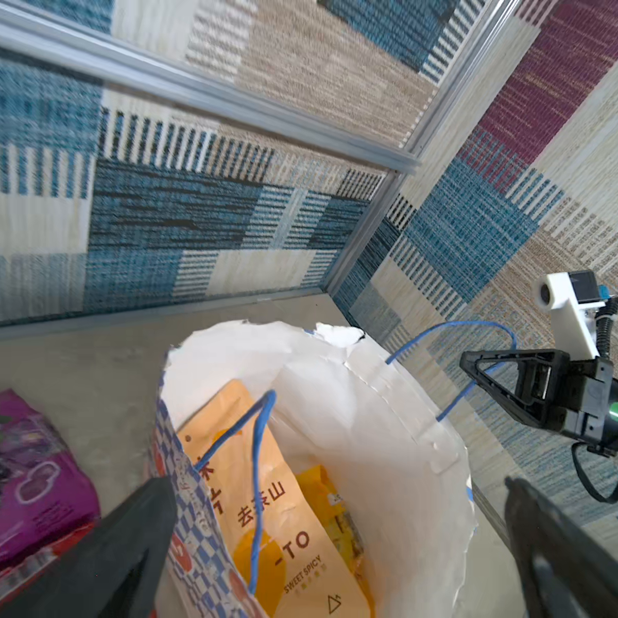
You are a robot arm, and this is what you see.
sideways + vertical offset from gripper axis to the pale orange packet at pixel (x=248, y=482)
Left 8.0 centimetres, down 19.7 centimetres

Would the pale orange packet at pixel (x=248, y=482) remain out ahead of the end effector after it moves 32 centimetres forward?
No

